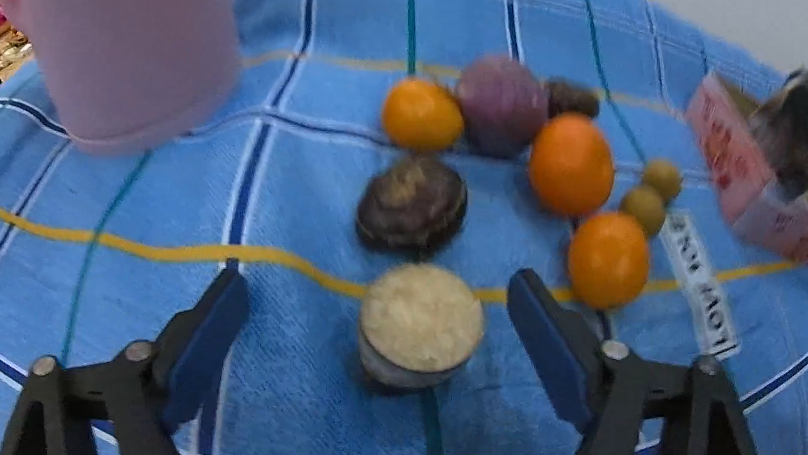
Measuring each object's horizontal distance from the right edge of the image, which is closer, the large orange @ (570, 166) or the dark round fruit @ (412, 207)?
Answer:
The large orange.
If the aim is to nudge the dark round fruit @ (412, 207) so it ends up further from the large orange @ (570, 166), should the gripper contact the dark round fruit @ (412, 207) on its right or left side from the camera's perspective?
Answer:
Right.
